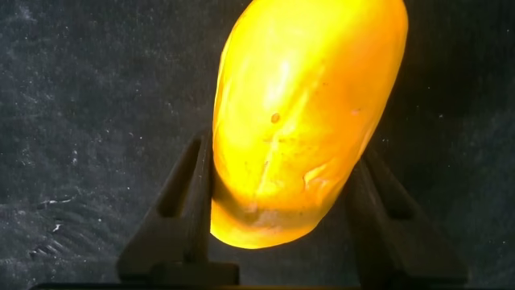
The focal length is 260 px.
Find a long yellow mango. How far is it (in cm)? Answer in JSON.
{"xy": [314, 51], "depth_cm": 7.6}
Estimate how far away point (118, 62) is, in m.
0.117
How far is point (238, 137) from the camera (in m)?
0.096
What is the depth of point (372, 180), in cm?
10.0
